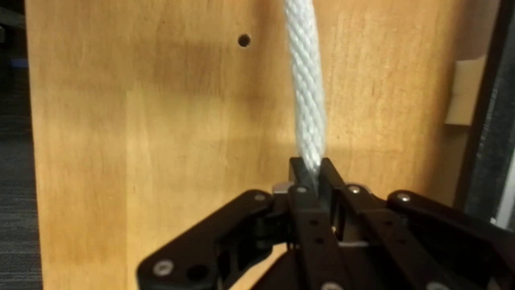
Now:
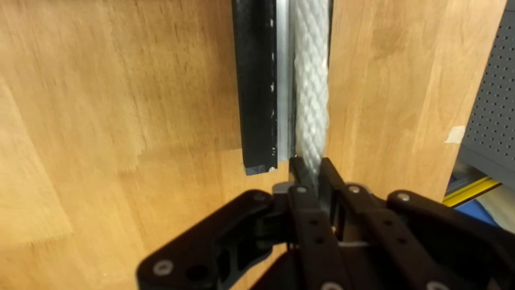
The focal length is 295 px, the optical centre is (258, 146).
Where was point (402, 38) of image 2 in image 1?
out of view
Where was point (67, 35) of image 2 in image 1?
hidden
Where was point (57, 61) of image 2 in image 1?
hidden
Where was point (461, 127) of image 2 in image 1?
out of view
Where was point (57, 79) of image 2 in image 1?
hidden
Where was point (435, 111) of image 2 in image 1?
out of view
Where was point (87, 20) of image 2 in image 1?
hidden
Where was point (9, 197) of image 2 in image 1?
out of view
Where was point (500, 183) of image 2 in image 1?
out of view
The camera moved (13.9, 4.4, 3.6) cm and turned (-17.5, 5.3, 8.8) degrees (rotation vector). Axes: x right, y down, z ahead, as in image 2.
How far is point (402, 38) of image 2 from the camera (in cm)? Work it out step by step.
In image 1: out of view, so can't triangulate
Depth ≈ 28.6 cm
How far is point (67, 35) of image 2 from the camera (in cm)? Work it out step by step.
In image 1: hidden, so can't triangulate
Depth ≈ 21.8 cm
